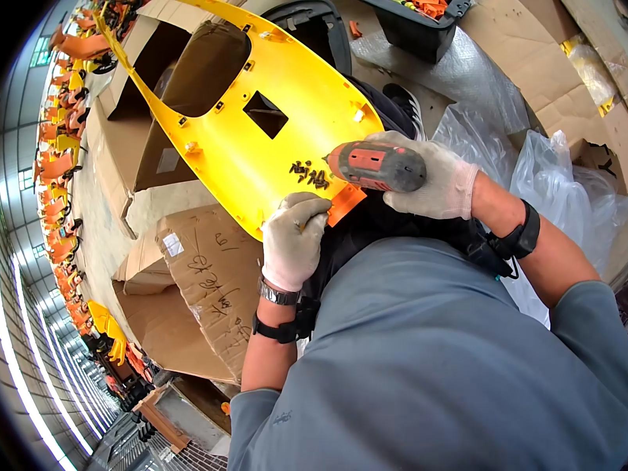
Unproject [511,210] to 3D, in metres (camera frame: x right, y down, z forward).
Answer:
(0.204, -0.028, 0.188)

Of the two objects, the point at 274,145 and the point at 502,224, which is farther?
the point at 274,145

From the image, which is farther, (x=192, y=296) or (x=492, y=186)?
(x=192, y=296)

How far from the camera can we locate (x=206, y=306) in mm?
579

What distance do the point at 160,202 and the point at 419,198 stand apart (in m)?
1.54

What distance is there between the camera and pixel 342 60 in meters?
0.44

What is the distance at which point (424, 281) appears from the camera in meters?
0.24

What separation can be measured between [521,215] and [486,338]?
5.74 inches

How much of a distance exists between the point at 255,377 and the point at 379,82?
0.88 metres

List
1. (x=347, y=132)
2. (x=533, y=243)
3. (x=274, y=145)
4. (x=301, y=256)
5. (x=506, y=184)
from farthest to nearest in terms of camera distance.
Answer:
(x=506, y=184), (x=274, y=145), (x=347, y=132), (x=301, y=256), (x=533, y=243)

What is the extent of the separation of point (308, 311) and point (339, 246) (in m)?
0.12

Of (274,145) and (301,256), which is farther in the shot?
(274,145)

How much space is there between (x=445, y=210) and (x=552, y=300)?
0.614ft

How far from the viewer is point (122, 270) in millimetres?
928

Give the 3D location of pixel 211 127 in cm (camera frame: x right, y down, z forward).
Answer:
(-20.6, -21.1, 41.2)

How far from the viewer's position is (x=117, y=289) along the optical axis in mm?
906

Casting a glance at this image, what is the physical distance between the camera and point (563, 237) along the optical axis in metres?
0.17

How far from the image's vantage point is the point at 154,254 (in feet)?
2.48

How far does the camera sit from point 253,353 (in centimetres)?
32.9

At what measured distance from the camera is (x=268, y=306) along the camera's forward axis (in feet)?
1.02

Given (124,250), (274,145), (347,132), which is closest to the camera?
(347,132)

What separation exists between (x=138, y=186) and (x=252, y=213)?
457mm

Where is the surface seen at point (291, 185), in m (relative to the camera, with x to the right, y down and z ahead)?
(-0.038, -0.081, 0.391)
